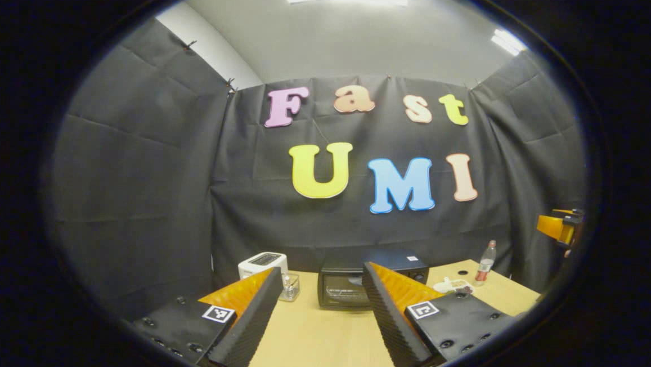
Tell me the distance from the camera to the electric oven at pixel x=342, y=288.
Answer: roughly 16.6 inches
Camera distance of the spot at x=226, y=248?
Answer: roughly 32.5 inches
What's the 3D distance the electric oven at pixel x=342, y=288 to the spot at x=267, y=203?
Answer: roughly 22.5 inches
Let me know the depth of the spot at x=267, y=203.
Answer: roughly 32.6 inches
